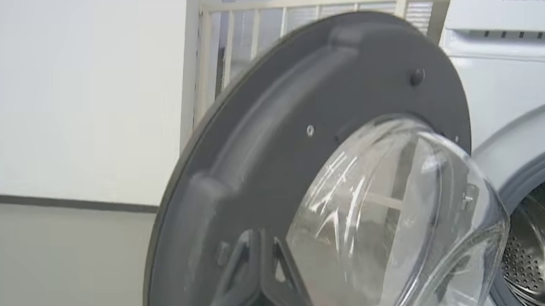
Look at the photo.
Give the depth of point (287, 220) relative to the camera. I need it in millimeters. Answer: 211 mm
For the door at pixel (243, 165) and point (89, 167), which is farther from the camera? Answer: Point (89, 167)
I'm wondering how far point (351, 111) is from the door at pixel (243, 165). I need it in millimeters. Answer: 99 mm
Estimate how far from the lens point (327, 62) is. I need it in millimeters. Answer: 233 mm
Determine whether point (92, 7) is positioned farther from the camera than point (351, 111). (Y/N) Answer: Y
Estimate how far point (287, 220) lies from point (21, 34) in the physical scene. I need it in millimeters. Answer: 1314 mm
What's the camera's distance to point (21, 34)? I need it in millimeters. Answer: 1117 mm
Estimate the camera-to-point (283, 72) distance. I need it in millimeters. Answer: 224 mm
